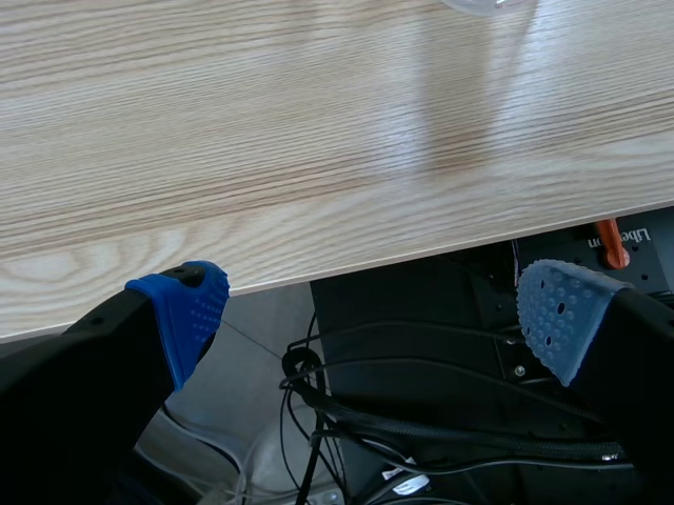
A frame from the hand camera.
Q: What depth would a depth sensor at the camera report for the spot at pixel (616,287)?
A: approx. 8.6 cm
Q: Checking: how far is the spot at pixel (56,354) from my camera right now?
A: approx. 6.4 cm
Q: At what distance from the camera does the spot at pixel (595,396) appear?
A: approx. 9.0 cm
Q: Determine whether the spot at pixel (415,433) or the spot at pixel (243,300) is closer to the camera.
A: the spot at pixel (415,433)
